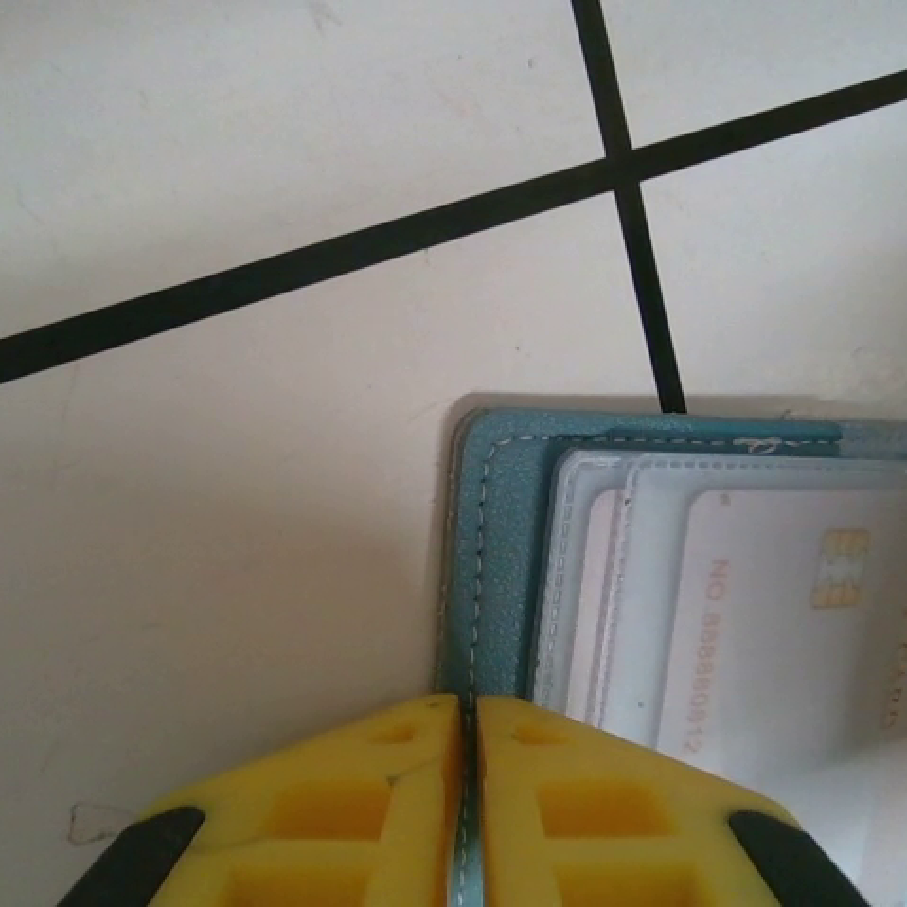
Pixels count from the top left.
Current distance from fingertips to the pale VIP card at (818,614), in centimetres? About 5.3 centimetres straight-line.
